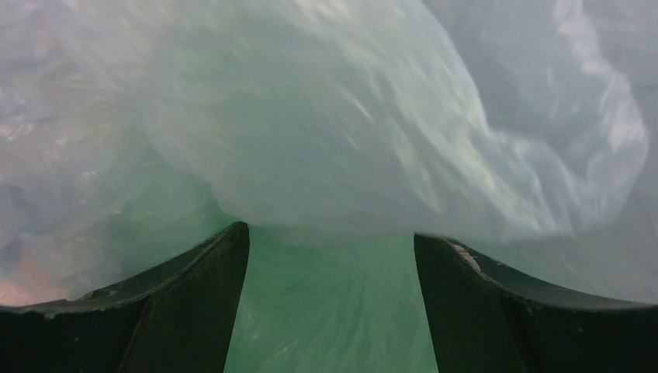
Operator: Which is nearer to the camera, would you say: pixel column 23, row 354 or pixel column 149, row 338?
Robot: pixel column 23, row 354
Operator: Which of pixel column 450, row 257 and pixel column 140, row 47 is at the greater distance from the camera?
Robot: pixel column 140, row 47
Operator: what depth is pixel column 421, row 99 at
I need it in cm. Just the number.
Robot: 14.9
